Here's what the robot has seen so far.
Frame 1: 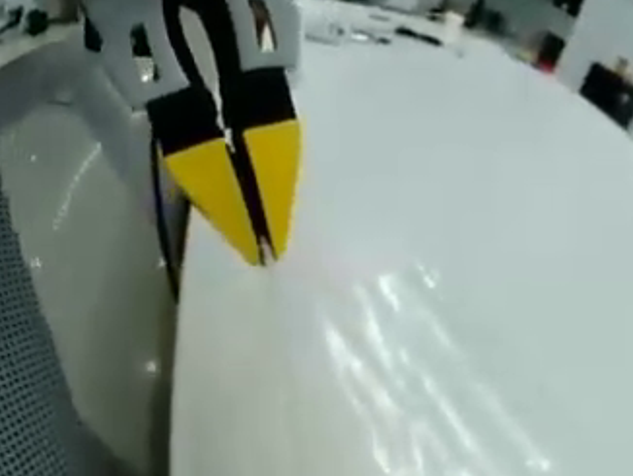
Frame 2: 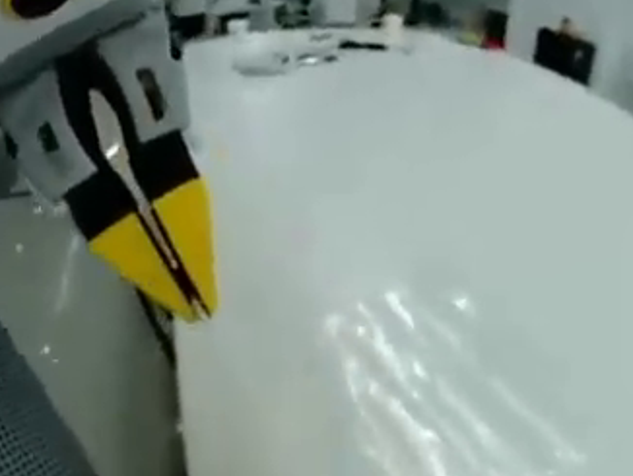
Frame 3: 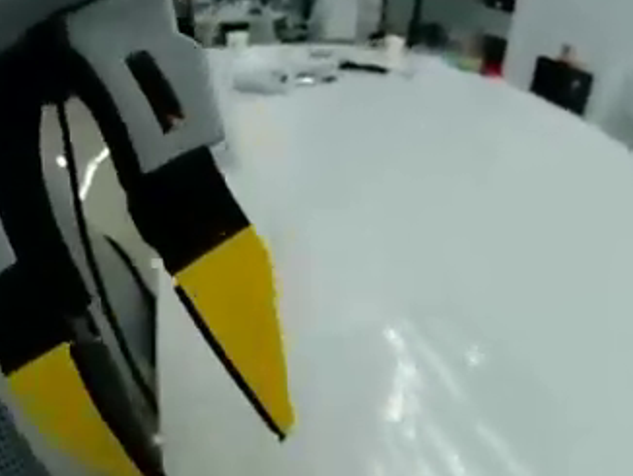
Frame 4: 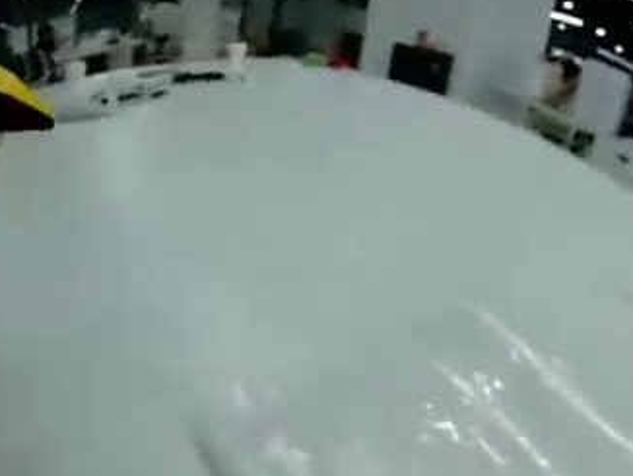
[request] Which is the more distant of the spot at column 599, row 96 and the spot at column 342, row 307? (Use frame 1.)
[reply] My answer is the spot at column 599, row 96.
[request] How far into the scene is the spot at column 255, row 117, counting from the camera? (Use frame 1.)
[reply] Maybe 134 mm.
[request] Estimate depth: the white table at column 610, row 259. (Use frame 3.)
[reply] 396 mm or so.
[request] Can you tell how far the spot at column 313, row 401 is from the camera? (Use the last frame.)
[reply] Around 194 mm.
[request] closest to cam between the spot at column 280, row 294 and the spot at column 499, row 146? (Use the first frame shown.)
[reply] Should be the spot at column 280, row 294.
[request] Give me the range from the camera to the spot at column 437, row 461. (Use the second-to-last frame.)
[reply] Depth: 193 mm.
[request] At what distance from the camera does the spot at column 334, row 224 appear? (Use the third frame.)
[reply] I'd estimate 384 mm.
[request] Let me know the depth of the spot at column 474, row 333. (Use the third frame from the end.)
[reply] Estimated at 248 mm.
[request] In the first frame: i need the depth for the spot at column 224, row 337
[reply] The depth is 225 mm.
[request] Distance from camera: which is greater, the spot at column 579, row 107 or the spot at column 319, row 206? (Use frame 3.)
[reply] The spot at column 579, row 107, it's more distant.
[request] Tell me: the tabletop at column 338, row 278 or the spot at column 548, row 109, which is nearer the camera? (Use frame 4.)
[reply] Looks like the tabletop at column 338, row 278.
